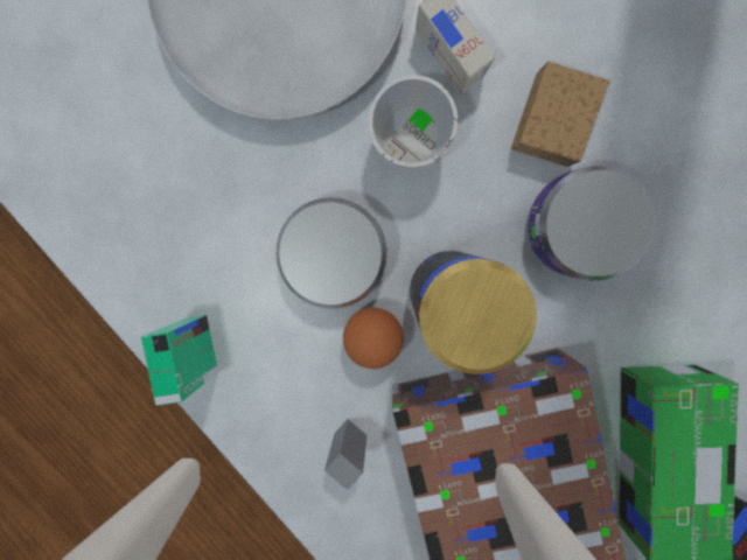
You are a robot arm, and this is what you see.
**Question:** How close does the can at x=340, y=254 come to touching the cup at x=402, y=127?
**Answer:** 38mm

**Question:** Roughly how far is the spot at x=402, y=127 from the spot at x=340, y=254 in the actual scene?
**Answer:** 112mm

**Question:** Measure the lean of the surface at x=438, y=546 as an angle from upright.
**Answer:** 90 degrees

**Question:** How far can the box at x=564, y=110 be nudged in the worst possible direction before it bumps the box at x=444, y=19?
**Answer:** 38mm

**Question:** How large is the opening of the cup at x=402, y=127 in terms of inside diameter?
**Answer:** 56mm

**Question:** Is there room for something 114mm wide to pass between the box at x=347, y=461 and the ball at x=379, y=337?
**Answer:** No

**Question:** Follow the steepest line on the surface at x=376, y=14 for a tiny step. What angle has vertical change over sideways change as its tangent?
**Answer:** 0 degrees

